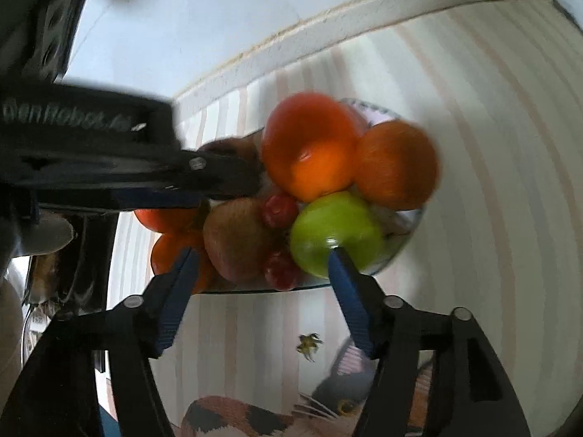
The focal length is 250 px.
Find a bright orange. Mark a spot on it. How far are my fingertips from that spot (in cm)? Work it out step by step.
Where the fingertips would meet: pixel (264, 256), depth ≈ 12.9 cm
Bright orange: pixel (310, 136), depth ≈ 15.5 cm
Forward = object depth − fingertip depth = 15.5 − 12.9 = 2.6 cm
Right of the fingertips ≈ 2.9 cm
Down from the fingertips ≈ -6.8 cm
Total distance = √(forward² + right² + down²) = √(2.6² + 2.9² + (-6.8)²) = 7.8 cm
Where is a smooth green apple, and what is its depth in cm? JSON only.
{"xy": [338, 219], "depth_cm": 13.8}
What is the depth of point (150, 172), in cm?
9.1
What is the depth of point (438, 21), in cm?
20.4
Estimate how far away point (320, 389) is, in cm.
14.6
